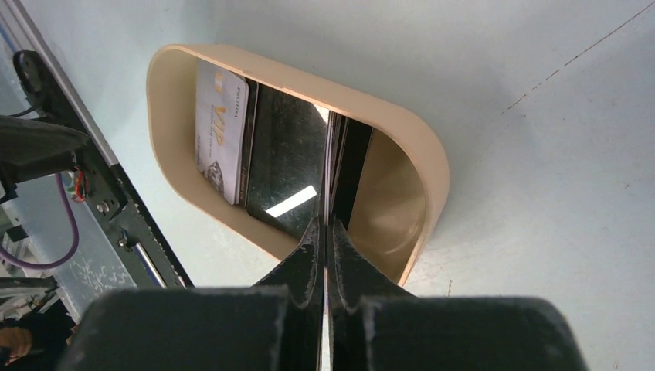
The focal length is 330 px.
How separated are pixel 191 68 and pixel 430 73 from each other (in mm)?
146

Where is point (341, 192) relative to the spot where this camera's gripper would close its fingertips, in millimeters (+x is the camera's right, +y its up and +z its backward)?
(7, 13, -28)

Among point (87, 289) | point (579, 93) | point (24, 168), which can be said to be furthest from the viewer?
point (87, 289)

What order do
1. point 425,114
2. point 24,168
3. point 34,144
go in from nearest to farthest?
1. point 425,114
2. point 34,144
3. point 24,168

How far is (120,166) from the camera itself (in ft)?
1.20

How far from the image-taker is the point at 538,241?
0.16 meters

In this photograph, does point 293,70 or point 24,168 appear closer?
point 293,70

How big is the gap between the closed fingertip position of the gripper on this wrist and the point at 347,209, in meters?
0.04

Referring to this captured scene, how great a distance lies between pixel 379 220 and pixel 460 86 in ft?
0.27

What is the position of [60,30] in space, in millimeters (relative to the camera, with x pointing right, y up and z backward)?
(-270, 155, -329)

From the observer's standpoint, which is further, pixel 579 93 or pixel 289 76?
pixel 289 76

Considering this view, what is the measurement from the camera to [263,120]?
0.18 m

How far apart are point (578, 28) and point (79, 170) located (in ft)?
1.54

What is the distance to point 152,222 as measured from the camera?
0.37m

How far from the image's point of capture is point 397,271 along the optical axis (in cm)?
18.0

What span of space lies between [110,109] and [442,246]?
33.8 cm

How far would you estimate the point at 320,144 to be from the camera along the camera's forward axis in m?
0.17

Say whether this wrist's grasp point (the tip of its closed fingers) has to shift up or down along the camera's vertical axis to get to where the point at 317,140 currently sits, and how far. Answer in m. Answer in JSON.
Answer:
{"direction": "up", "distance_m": 0.040}

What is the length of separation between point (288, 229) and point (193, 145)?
10.3 cm

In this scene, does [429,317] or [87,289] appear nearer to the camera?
[429,317]

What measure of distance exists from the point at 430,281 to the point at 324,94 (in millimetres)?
124

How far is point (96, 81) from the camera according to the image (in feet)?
1.07

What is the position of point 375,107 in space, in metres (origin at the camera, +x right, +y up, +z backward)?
(0.020, 0.035, -0.151)

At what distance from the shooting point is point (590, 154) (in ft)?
0.44

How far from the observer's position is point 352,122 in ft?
0.54

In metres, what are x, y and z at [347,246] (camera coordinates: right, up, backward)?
(0.006, -0.019, -0.107)

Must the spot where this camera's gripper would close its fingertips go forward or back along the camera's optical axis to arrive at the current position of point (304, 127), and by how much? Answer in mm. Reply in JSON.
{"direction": "forward", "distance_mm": 19}
